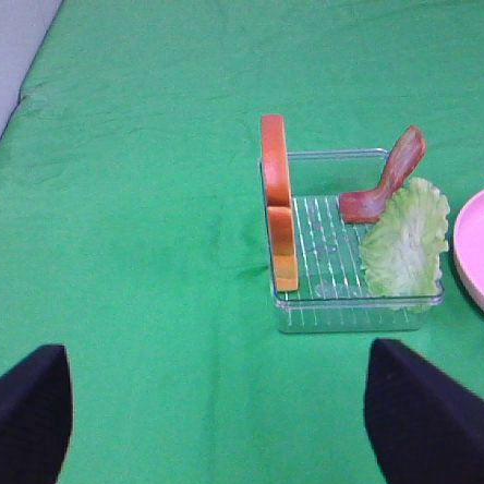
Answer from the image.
Query: How far off is the lettuce from whoever took this picture?
Result: Approximately 488 millimeters
Query: Which way, and how far, should the hand shift sideways to be centered on the lettuce?
Result: Right by 172 millimeters
